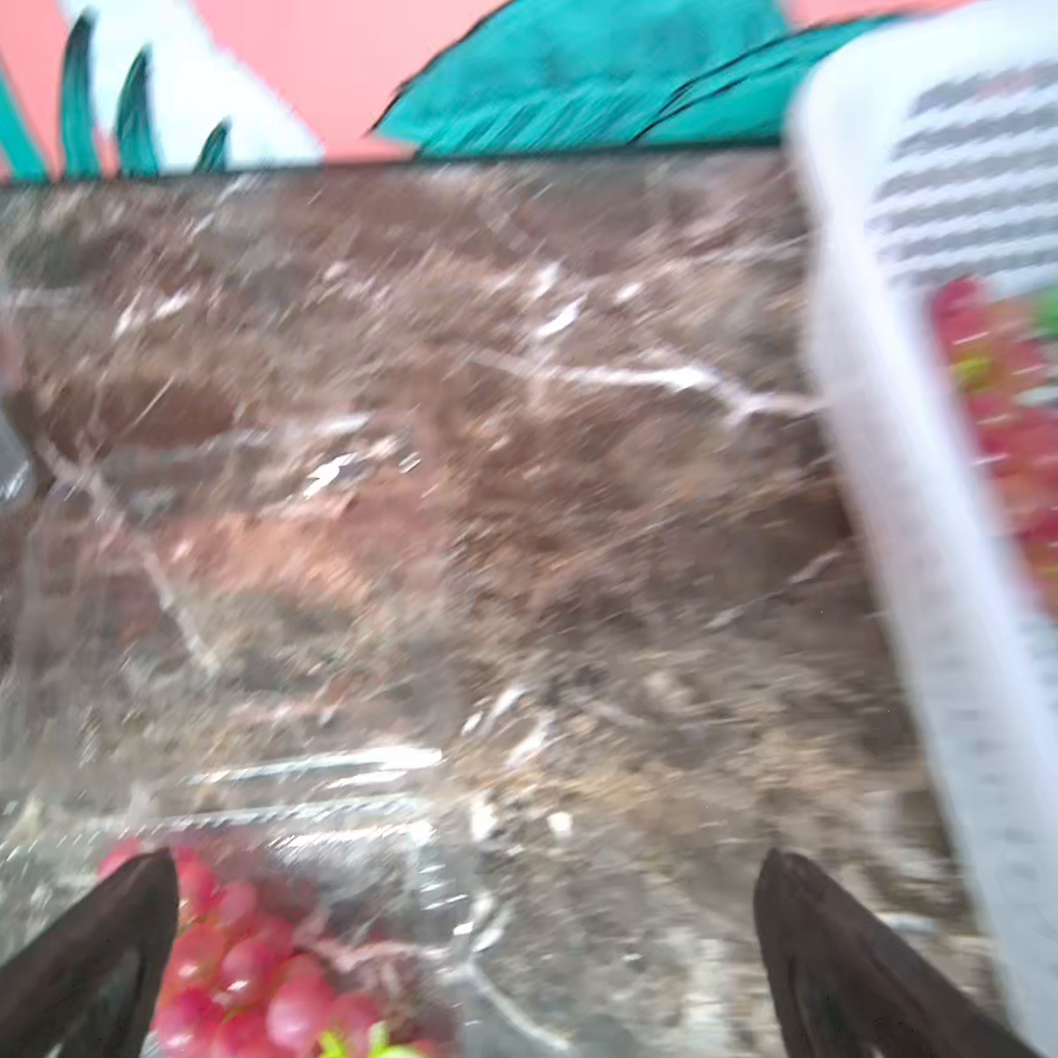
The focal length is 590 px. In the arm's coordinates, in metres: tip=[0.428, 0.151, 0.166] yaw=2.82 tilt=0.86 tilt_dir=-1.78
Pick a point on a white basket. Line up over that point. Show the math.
White basket: at (994, 134)
Going straight down, the gripper lands at: (514, 839)
Offset right in the image ≈ 0.182 m
Offset up in the image ≈ 0.219 m
Image right, in the arm's axes = (cos(yaw), sin(yaw)) = (cos(2.82), sin(2.82)) = (-0.949, 0.316)
Image up, in the arm's axes = (-sin(yaw), cos(yaw)) = (-0.316, -0.949)
Move = offset right × image right + offset up × image up = 0.182 × (-0.949, 0.316) + 0.219 × (-0.316, -0.949) = (-0.242, -0.150) m
Target = tip + move = (0.428, 0.151) + (-0.242, -0.150) = (0.186, 0.001) m
Length of the move = √((-0.242)² + (-0.150)²) = 0.285 m
Lined up already (within 0.02 m)? 0.285 ≥ 0.02, so no
